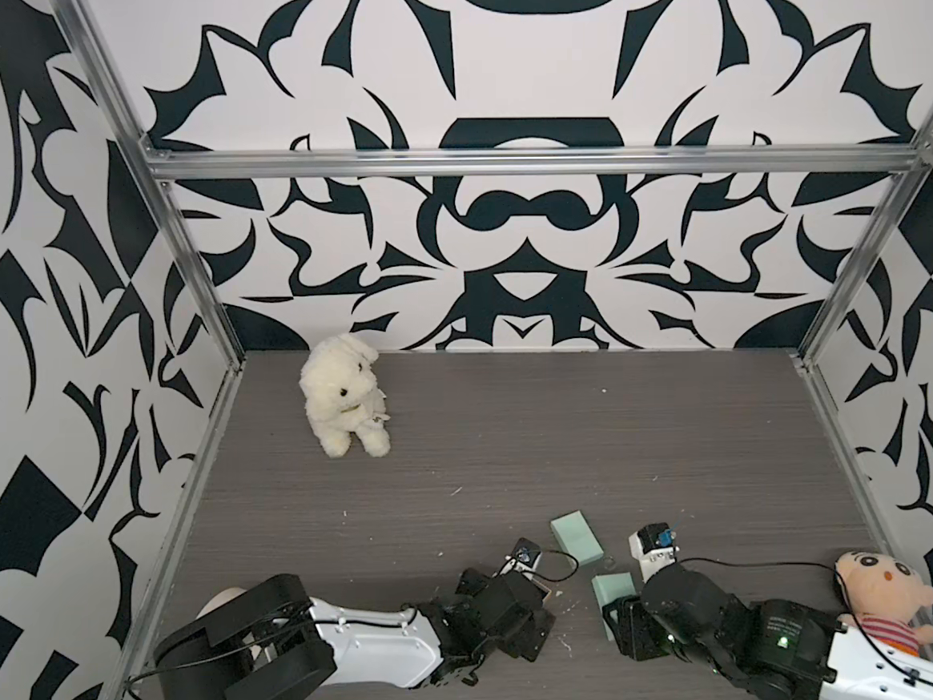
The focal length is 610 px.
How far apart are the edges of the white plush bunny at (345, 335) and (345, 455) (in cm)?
22.3
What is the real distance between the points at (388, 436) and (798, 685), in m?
0.74
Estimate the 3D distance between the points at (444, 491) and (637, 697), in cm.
43.4
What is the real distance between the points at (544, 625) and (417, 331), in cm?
66.3
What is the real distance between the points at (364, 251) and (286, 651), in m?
0.77
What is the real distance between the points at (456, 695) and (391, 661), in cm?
31.9
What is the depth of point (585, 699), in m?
0.83
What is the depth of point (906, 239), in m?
1.00
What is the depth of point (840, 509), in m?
1.02
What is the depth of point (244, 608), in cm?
48.2
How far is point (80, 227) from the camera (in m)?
0.84
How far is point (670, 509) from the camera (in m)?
1.01
